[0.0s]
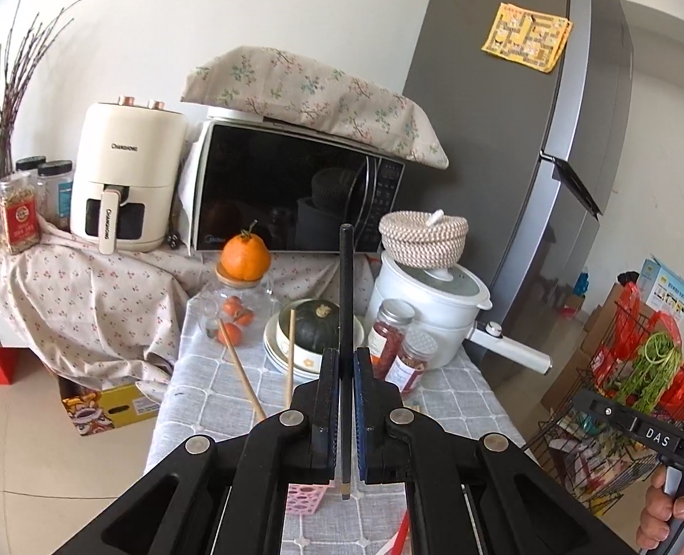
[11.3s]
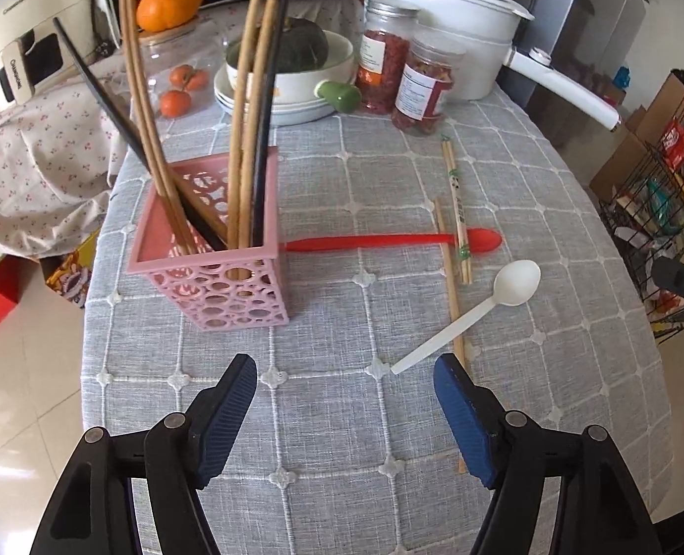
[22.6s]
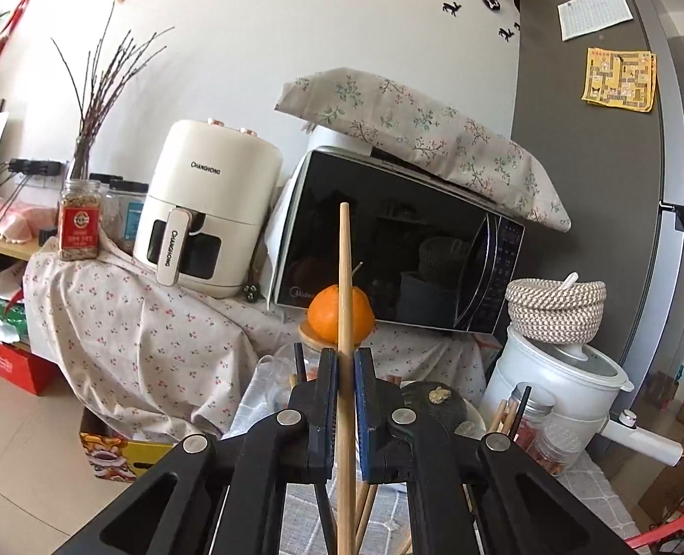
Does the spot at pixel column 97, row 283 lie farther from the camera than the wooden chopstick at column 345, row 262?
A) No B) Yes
B) Yes
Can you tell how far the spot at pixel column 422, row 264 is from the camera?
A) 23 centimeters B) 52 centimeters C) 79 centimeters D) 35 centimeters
B) 52 centimeters
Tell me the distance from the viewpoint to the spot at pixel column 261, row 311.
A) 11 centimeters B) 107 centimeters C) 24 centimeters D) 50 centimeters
D) 50 centimeters
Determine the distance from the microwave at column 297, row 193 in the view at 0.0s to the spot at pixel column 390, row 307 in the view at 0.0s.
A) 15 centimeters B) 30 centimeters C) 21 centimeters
B) 30 centimeters
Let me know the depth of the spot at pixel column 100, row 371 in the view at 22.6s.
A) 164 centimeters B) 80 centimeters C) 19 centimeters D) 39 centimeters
D) 39 centimeters
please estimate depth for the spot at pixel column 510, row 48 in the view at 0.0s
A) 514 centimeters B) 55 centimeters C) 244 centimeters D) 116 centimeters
B) 55 centimeters
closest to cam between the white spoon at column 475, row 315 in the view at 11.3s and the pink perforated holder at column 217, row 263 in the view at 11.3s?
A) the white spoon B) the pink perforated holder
B) the pink perforated holder
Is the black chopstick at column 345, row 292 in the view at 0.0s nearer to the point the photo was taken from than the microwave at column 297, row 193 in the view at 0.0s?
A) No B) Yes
B) Yes
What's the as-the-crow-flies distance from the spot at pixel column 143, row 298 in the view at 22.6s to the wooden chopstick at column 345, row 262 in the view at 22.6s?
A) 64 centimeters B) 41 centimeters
B) 41 centimeters
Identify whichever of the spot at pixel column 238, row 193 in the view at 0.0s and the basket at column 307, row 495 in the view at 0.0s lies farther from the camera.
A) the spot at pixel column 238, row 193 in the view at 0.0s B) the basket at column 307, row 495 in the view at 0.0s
A) the spot at pixel column 238, row 193 in the view at 0.0s
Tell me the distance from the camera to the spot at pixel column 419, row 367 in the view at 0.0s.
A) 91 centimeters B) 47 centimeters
B) 47 centimeters
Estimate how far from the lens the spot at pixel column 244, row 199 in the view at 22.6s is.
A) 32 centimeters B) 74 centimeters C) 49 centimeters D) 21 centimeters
C) 49 centimeters
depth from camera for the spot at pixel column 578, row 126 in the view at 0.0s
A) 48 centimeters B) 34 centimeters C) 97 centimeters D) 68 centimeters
A) 48 centimeters
